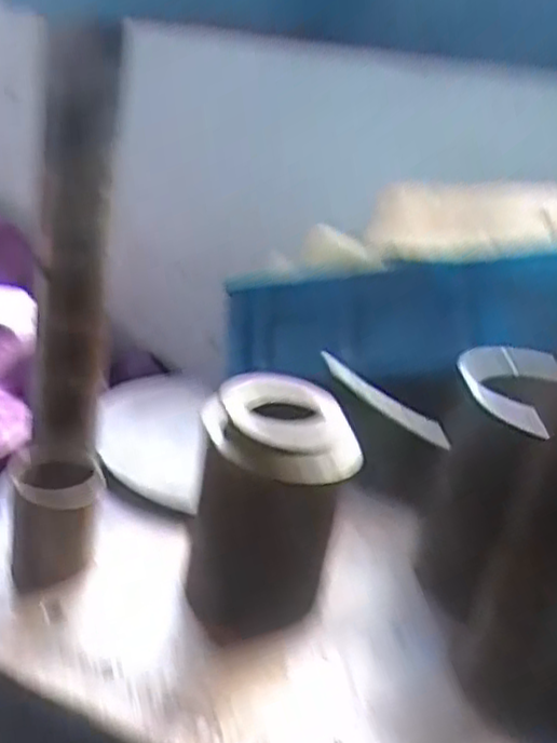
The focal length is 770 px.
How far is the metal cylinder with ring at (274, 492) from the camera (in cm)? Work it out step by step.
Endpoints: (274, 372), (247, 640)
Physical span ≈ 20.6 cm
Apparent span = √((274 - 247)² + (640 - 372)²) = 269 px
Depth = focal length × physical span / apparent span = 770 × 20.6 / 269 = 59.0 cm
